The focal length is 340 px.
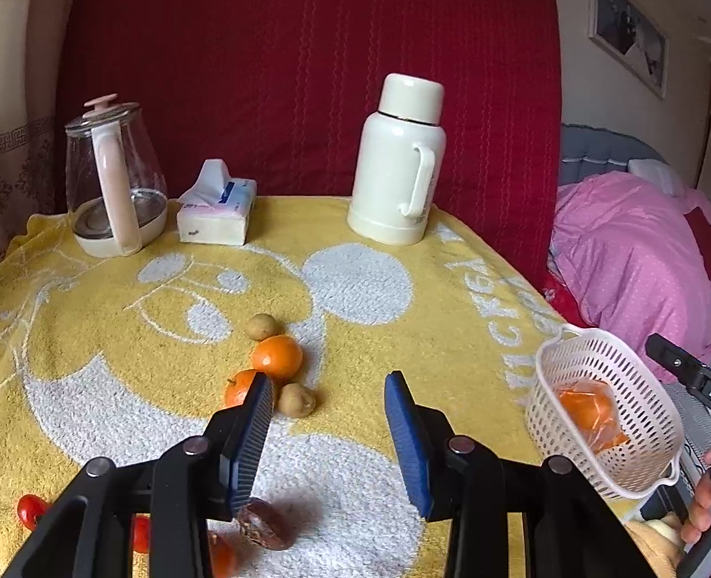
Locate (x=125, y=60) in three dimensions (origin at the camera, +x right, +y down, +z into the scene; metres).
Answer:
(-0.633, -0.660, 0.631)

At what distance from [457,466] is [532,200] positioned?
127.2cm

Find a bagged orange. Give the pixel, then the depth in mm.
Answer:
(588, 410), 240 mm

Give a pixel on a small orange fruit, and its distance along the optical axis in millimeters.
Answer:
(223, 556), 131 millimeters

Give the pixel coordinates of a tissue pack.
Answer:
[216, 212]

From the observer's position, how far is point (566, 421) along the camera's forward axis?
0.616ft

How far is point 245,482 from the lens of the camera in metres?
0.07

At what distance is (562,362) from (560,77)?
4.281 feet

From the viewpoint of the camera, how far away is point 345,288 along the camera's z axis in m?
0.38

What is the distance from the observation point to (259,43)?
0.73m

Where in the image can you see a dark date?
[266,523]

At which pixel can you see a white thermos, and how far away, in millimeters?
[398,162], 428 millimeters

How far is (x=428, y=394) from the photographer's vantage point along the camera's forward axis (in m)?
0.28

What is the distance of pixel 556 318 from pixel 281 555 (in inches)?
17.38

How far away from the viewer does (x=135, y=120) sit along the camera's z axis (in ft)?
1.08

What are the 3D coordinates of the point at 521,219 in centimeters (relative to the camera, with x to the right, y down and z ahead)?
(61.0, -25.5, 112.1)

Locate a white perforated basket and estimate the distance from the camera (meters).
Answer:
(607,366), 0.286 meters

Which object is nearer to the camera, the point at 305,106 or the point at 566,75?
the point at 305,106

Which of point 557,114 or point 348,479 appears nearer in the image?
point 348,479

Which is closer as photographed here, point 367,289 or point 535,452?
point 535,452

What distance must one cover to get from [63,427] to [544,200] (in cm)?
141.7

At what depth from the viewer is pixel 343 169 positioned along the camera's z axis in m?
0.94

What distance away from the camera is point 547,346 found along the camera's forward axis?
9.83 inches
